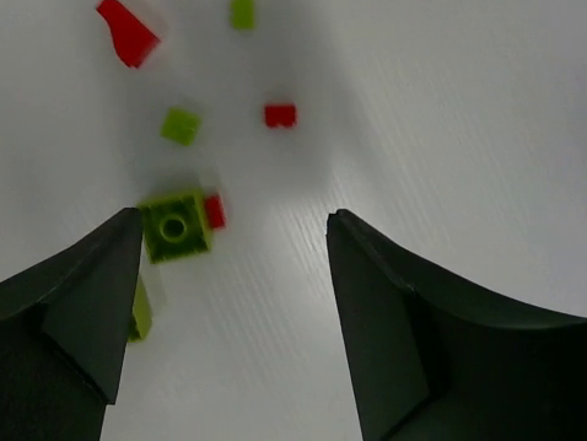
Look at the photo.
Plotting raw top-origin pixel (x, y) centers on a standard y-up chart, which point sits nearer the chart's bottom, the tiny red plastic lego brick at (x=133, y=38) or the small square yellow-green lego brick at (x=179, y=127)?
the tiny red plastic lego brick
Which way should a virtual pan shift the view, right or left, so that the tiny red plastic lego brick at (x=133, y=38) drifts toward the edge?
right
